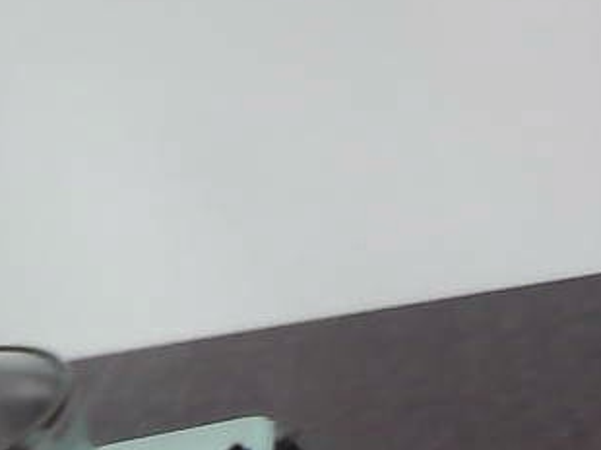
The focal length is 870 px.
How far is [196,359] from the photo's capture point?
740 mm

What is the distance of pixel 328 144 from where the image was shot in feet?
2.398

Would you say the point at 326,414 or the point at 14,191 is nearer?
the point at 326,414

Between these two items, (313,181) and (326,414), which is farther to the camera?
(313,181)

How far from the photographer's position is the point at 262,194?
748 millimetres

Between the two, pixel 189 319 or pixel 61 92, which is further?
pixel 189 319

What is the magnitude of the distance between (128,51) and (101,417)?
0.297m

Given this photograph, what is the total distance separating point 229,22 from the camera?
70.6 cm

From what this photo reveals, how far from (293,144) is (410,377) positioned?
22.0 cm

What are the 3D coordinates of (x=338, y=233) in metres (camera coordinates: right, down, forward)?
(0.032, 0.008, 0.753)

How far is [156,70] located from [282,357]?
0.847 ft

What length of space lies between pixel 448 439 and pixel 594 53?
33.7 cm

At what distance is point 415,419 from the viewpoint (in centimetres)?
57.4

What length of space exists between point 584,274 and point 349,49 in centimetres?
27.4

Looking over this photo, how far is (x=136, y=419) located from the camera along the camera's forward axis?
0.652 m

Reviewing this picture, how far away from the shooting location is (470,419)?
1.841ft

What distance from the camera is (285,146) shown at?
734mm

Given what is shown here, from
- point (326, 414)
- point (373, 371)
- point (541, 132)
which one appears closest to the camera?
point (326, 414)

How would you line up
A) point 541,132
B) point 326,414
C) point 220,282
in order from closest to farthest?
point 326,414 < point 541,132 < point 220,282

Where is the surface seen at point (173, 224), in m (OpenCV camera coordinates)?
(-0.111, -0.001, 0.761)

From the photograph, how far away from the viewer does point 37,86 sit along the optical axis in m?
0.731

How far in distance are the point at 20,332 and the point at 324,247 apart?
29.6 cm

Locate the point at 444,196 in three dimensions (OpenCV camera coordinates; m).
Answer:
(0.120, -0.023, 0.738)
